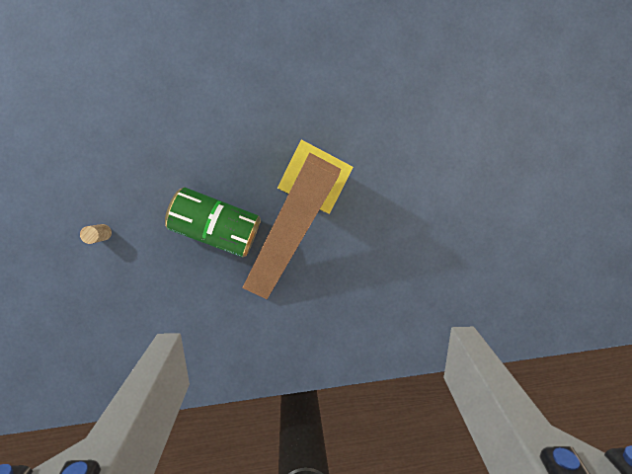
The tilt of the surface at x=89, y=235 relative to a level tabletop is 0 deg.
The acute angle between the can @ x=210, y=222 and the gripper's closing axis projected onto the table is 22 deg.
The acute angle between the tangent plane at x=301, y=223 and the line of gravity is 56 deg.
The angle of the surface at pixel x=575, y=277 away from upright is 90 deg.
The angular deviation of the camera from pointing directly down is 8 deg.
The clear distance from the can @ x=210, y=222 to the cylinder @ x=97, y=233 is 9.4 cm.
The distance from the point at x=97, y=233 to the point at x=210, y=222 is 16.7 cm.
